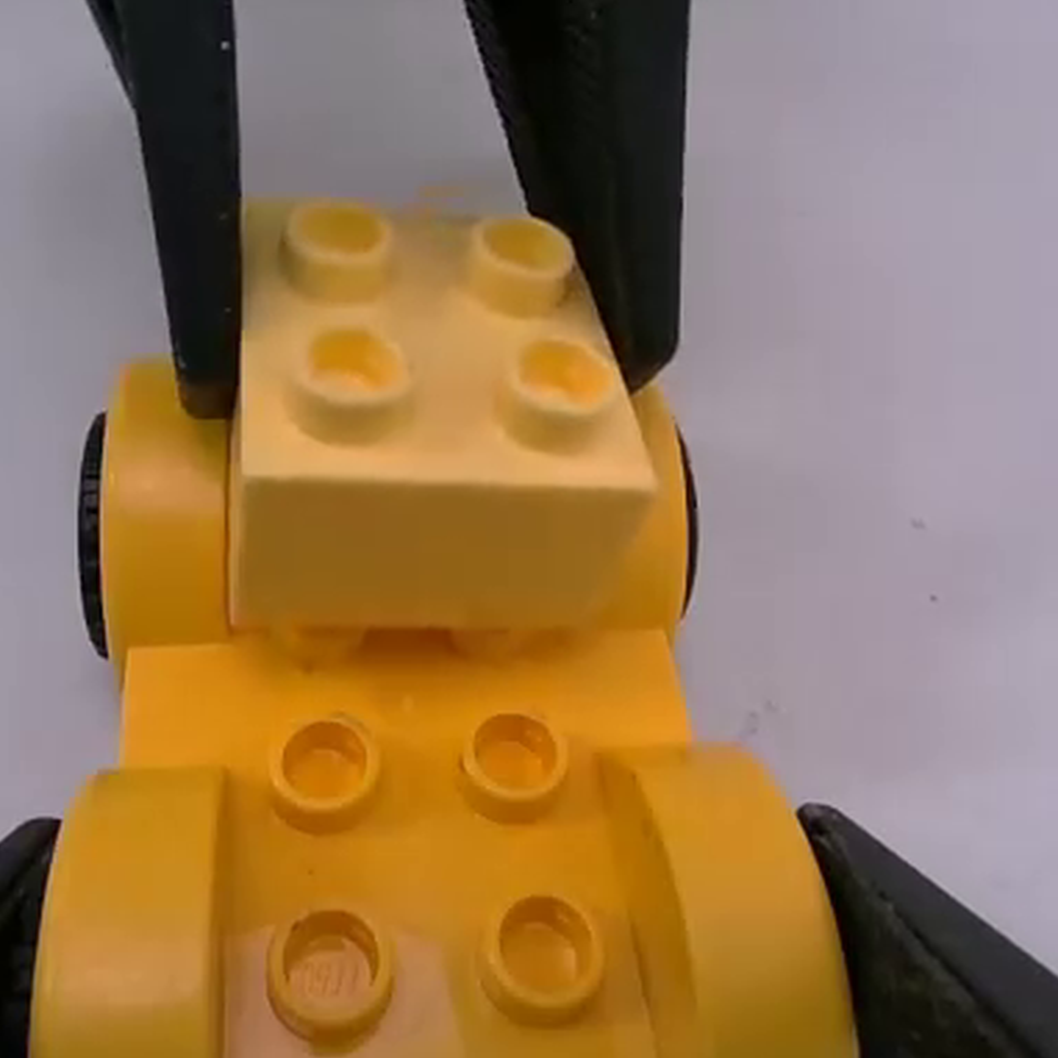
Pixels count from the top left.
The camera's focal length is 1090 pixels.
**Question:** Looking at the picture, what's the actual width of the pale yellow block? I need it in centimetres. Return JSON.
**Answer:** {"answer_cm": 3.2}

